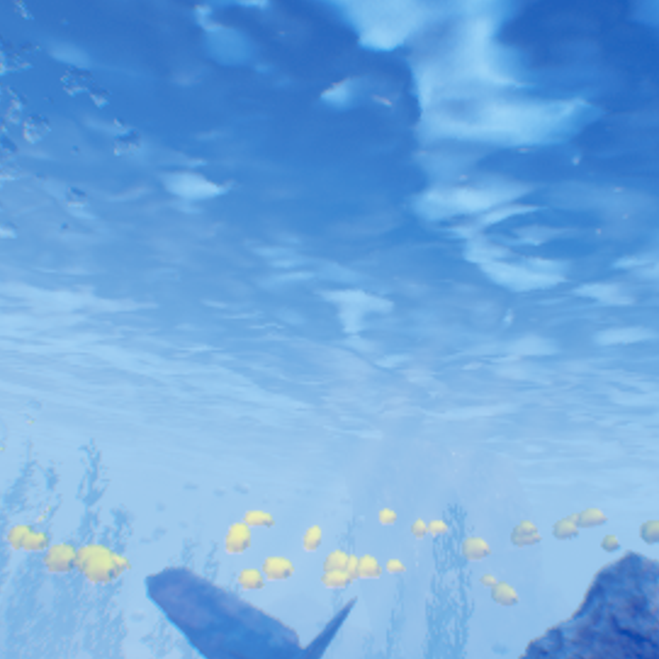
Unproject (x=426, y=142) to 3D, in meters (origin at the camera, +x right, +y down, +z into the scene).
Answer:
(1.94, -3.55, 15.01)

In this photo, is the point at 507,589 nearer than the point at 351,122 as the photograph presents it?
No

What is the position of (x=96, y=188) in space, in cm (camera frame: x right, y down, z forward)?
(-530, -321, 1890)

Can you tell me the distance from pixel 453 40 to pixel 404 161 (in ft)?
12.3

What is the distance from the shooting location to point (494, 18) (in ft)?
38.2

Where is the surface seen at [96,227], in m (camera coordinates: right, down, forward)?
(-5.92, -2.58, 21.05)

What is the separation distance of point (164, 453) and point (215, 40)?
49439 millimetres

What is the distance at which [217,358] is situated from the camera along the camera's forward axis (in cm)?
3186

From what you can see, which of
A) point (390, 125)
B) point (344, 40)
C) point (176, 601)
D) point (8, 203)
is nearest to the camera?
point (176, 601)

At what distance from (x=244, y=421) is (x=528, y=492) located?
25.2m

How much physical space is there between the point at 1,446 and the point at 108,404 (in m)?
26.9

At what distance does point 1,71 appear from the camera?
1499cm

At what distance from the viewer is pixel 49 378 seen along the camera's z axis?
39066mm

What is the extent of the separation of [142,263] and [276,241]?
4.82m

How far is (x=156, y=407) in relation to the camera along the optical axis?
42852mm

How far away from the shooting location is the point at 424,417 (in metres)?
37.4

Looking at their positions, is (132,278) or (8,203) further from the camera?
(132,278)

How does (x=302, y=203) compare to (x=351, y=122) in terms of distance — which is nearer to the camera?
(x=351, y=122)

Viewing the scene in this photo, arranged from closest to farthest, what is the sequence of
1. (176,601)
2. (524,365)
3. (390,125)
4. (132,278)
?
(176,601) → (390,125) → (132,278) → (524,365)

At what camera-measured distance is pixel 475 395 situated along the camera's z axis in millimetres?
32303

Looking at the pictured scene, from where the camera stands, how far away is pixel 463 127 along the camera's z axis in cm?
1437

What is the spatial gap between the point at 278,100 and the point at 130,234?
26.6 ft

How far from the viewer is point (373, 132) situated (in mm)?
14978
